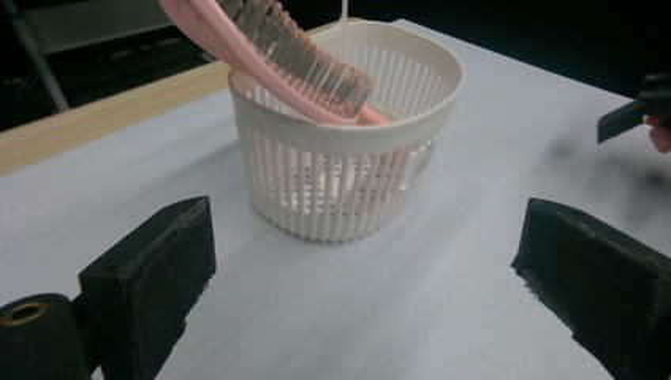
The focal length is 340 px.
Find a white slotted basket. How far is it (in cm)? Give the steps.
Position in the image: (334, 174)
Edges: (243, 151), (448, 112)
Size in the image = √((448 - 243)² + (151 - 112)²) = 209 px
Real size ≈ 12.4 cm
Distance from the camera = focal length · real size / size in the image = 340 · 12.4 / 209 = 20.2 cm
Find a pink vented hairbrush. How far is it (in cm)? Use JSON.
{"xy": [247, 32], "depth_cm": 14.4}
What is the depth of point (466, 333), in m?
0.206
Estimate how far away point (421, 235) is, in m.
0.257
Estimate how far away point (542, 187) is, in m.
0.309
